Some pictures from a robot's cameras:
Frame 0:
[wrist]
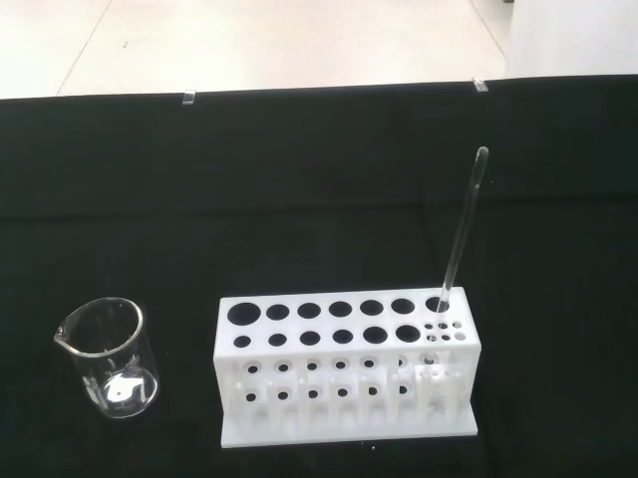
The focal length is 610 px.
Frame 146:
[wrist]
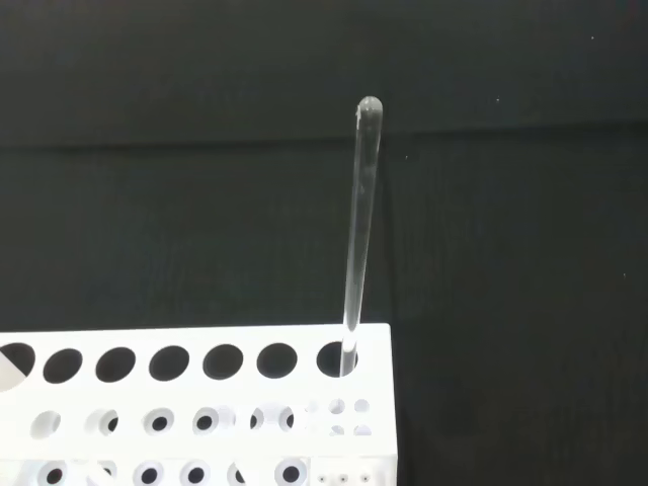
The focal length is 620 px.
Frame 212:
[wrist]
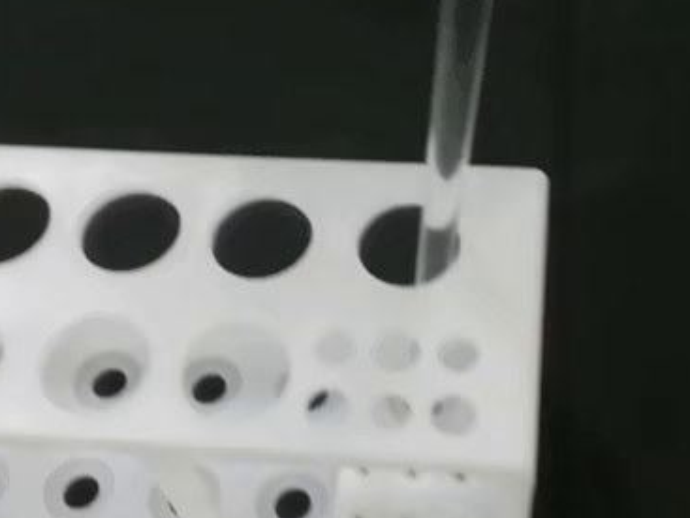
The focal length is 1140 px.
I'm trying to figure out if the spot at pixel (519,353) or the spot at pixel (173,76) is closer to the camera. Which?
the spot at pixel (519,353)

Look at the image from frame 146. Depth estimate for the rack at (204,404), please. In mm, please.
310 mm

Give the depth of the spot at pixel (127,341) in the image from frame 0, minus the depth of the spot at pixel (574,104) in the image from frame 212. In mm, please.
158 mm

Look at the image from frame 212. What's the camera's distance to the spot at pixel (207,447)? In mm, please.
221 mm

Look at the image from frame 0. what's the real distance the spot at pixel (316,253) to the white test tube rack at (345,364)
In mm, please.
226 mm

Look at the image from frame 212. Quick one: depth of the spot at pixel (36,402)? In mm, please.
230 mm

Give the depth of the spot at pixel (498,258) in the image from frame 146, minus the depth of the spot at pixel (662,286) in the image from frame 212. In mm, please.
132 mm

